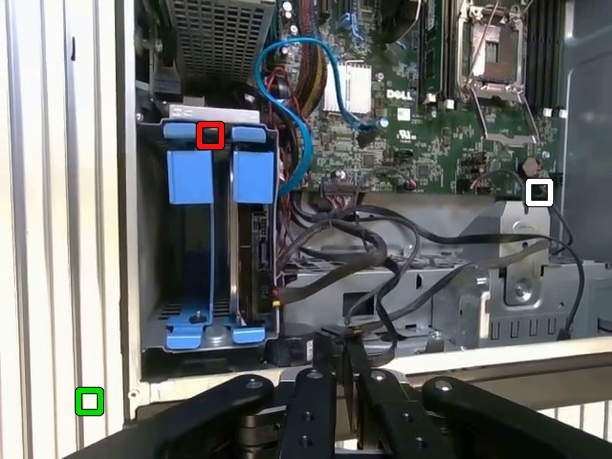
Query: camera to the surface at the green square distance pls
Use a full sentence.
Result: The surface at the green square sits 31.9 centimeters from the camera.
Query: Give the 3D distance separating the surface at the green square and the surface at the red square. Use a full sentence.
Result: As the crow flies, the surface at the green square to the surface at the red square is 26.6 centimeters.
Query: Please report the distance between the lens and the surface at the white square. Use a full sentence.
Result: The estimated depth of the surface at the white square from the camera is 40.3 centimeters.
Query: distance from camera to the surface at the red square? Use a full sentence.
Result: Seen from the camera, the surface at the red square lies at a depth of 19.5 centimeters.
